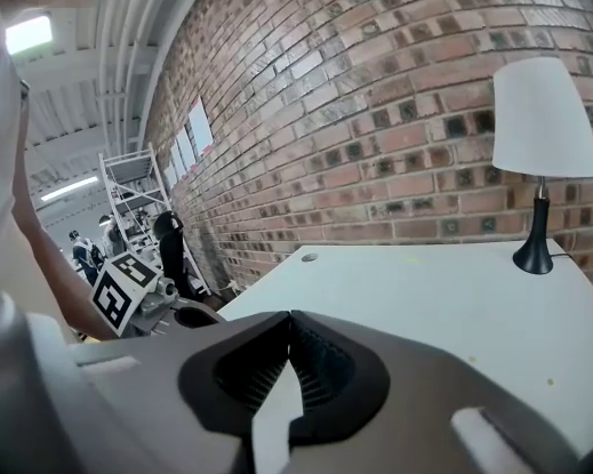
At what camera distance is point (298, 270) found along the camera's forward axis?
52.7cm

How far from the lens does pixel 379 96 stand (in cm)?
33.1

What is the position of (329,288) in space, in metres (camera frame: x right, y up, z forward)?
(0.079, -0.123, 0.399)

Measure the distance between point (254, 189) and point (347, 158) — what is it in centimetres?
45.5

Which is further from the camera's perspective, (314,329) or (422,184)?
(422,184)

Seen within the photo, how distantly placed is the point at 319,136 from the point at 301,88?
17.1 centimetres

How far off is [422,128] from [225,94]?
80.2 centimetres

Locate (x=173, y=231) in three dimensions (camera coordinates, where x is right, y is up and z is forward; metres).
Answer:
(-0.835, 0.031, 1.008)

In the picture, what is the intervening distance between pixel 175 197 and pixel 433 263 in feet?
6.82

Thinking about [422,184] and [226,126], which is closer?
[422,184]

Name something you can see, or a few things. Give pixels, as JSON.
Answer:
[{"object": "white-shaded lamp", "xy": [545, 121]}, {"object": "strip light", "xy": [27, 35]}]

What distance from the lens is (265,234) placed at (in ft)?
2.77

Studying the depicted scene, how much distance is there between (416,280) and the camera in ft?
1.05

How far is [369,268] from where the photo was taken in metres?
0.42

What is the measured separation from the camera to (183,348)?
0.166ft

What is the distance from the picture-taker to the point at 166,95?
3.097 ft

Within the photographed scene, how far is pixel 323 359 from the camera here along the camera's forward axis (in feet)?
0.22

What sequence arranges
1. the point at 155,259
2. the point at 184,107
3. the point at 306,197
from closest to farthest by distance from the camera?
1. the point at 306,197
2. the point at 184,107
3. the point at 155,259
